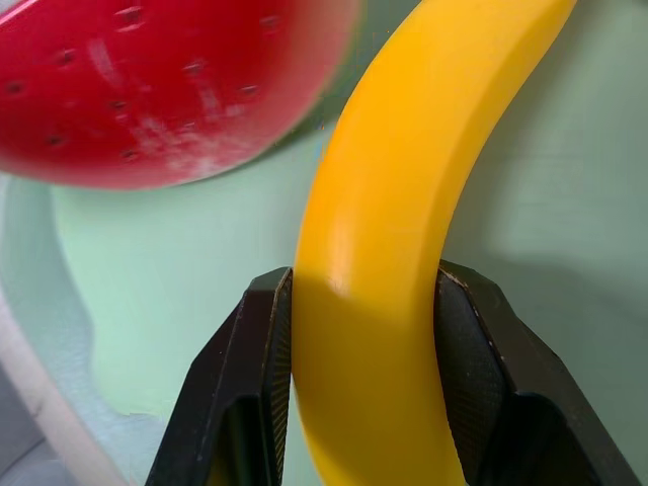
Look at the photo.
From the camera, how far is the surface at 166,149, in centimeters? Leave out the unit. 11.3
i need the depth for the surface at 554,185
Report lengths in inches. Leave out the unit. 4.0
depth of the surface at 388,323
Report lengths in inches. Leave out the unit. 3.0
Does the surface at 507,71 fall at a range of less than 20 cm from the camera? yes
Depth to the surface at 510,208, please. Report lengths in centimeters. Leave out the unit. 10.3
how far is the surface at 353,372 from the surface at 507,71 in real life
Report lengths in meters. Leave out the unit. 0.069
